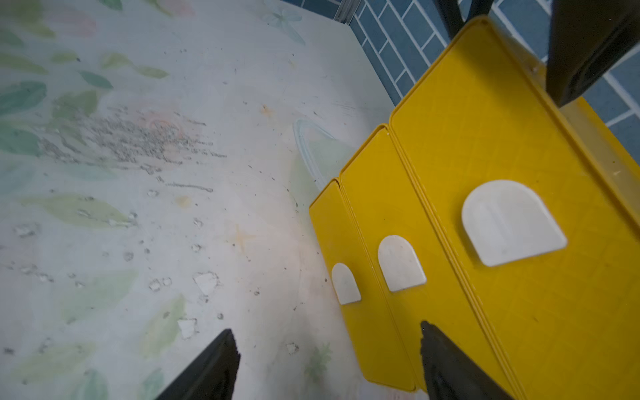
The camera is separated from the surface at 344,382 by 9.0in.
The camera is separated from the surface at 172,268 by 7.8in.
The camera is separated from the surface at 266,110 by 13.2in.
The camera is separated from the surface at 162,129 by 9.7in.
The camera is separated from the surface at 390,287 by 7.1in.
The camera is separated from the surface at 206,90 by 11.7in.
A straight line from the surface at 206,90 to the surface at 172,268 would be 8.6in long.
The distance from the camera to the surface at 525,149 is 4.1in.
